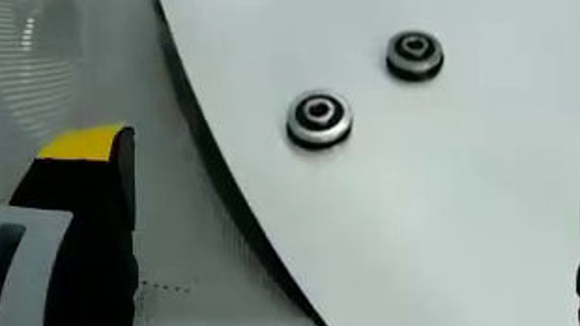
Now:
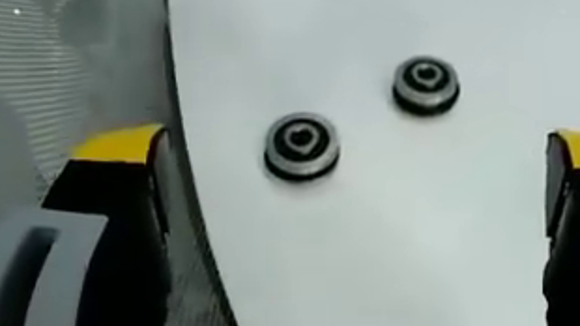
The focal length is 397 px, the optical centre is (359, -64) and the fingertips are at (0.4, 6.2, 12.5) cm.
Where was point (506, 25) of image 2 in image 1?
out of view
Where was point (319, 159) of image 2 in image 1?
[335, 128]
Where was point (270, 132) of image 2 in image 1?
[291, 107]
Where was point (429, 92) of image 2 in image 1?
[418, 61]
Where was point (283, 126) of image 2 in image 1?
[302, 101]
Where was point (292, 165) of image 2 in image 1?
[313, 135]
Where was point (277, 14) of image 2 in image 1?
[269, 2]
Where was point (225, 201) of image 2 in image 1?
[258, 171]
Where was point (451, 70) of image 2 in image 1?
[436, 40]
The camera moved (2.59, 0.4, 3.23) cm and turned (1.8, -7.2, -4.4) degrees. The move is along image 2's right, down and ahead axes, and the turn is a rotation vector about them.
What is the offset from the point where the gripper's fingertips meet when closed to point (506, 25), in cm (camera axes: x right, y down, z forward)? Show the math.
Same point in image 1: out of view, so can't triangulate
Depth: about 32.1 cm
Right of the camera: about 12.6 cm
Down from the camera: about 7.7 cm
Offset = (right, down, depth) - fingertips = (12.6, 7.7, 32.1) - (0.4, 6.2, 12.5) = (12.2, 1.5, 19.6) cm
Between the fingers? no
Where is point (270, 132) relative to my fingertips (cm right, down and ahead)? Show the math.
Same point in image 1: (291, 107)
Lens distortion: large, but it has little effect on this depth
Without the rotation = (291, 107) rotated by (-1.8, 7.2, 4.4) degrees = (328, 115)
Disparity in x = 328 - 270 = 58 px
Pixels from centre = 328 - 359 = -31 px
Depth = (focal length * move right - pixels from centre * move ahead) / disparity = (397 * 2.59 - (-31) * 3.23) / 58 = (1028.23 - (-100.13)) / 58 = 1128.36 / 58 = 19.5 cm
Right of the camera: about -4.9 cm
Down from the camera: about 10.7 cm
Offset = (right, down, depth) - fingertips = (-4.9, 10.7, 19.5) - (0.4, 6.2, 12.5) = (-5.3, 4.5, 7.0) cm
Between the fingers? no
